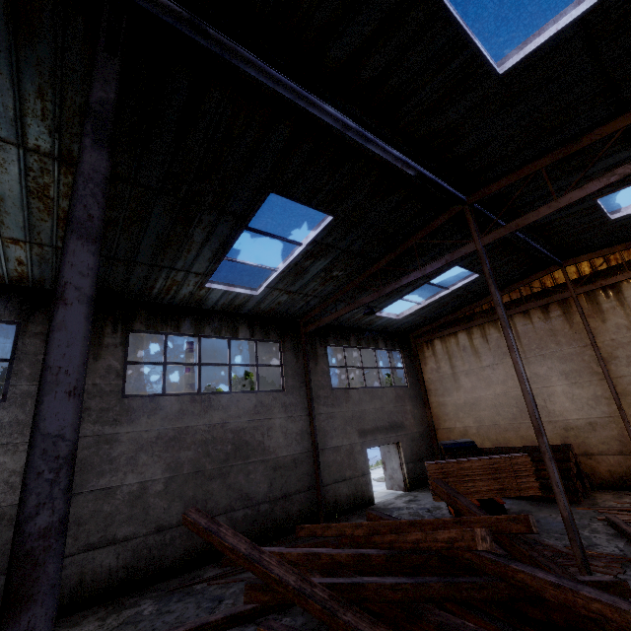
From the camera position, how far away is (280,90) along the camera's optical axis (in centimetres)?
499

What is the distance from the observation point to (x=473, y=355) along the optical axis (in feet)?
52.2

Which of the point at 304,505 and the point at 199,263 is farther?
the point at 304,505

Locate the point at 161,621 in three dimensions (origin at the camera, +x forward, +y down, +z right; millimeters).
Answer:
(6508, 6315, -3183)

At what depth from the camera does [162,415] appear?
959 cm

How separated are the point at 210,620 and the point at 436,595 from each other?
4380mm

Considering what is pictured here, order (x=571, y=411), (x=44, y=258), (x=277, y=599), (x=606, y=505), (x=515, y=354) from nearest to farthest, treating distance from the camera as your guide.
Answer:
1. (x=277, y=599)
2. (x=515, y=354)
3. (x=44, y=258)
4. (x=606, y=505)
5. (x=571, y=411)

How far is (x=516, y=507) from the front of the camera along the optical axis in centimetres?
1088

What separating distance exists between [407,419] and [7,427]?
15211mm

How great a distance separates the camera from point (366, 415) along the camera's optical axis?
577 inches

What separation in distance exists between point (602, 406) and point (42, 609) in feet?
52.8

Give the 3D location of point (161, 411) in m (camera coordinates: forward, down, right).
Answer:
(9.62, 2.93, -4.70)

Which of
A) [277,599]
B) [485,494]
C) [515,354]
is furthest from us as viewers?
[485,494]

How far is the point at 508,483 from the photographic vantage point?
839 cm

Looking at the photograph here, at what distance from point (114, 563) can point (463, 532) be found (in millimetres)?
8611

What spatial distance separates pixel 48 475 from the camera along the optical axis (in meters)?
1.97

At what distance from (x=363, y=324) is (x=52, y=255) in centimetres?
1232

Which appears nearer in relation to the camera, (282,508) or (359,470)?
(282,508)

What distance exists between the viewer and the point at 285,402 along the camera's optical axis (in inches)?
484

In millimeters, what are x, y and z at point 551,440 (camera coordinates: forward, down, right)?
(13023, 5148, 9747)

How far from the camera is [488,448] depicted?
44.6 ft

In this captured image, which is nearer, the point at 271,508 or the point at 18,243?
the point at 18,243

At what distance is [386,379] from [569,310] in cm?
5078
